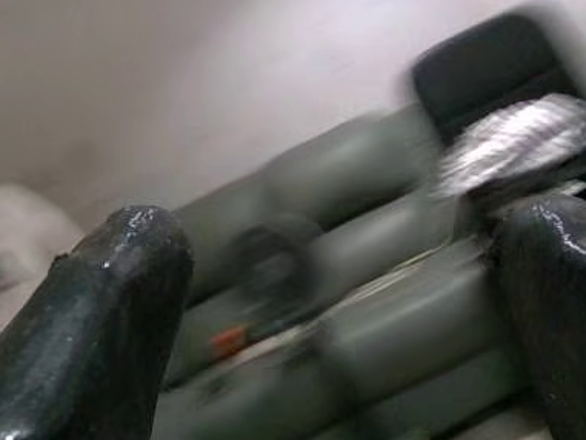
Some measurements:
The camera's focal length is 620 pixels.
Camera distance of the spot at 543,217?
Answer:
0.090 m
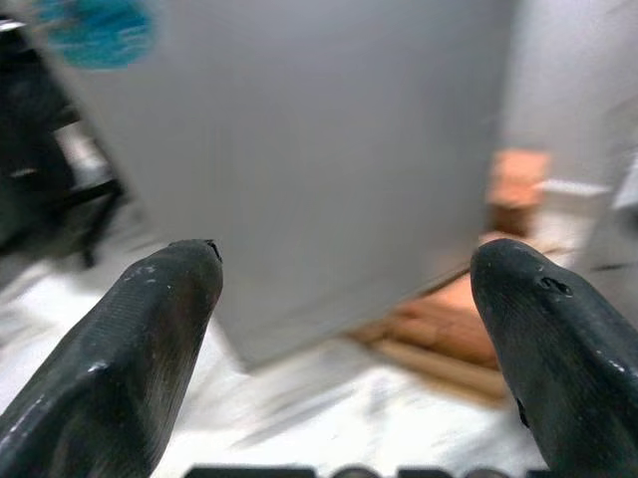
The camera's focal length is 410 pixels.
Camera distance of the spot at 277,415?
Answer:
0.819 m
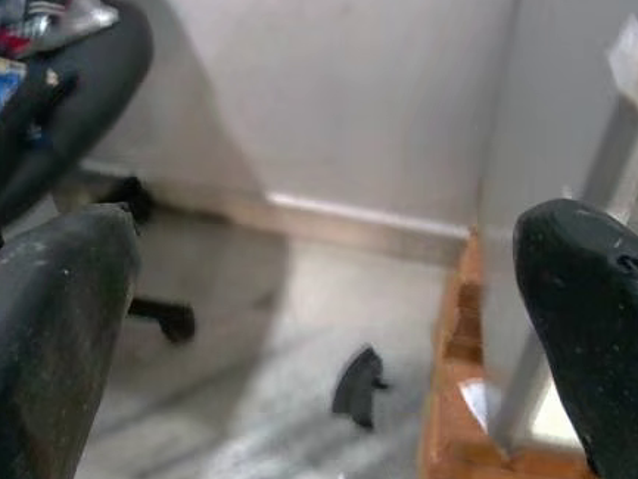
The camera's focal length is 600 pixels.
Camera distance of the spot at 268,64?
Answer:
0.887 m
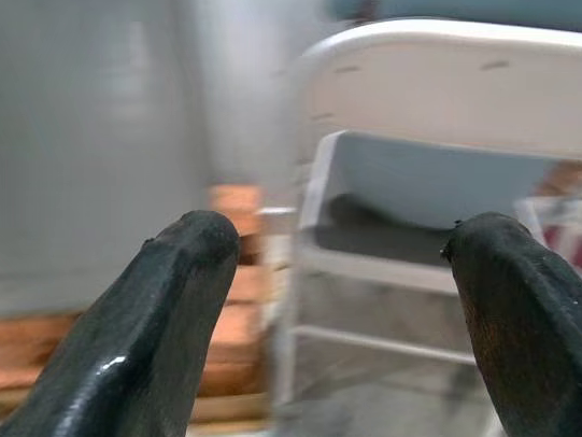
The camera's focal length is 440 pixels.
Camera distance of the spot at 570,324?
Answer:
0.060 m
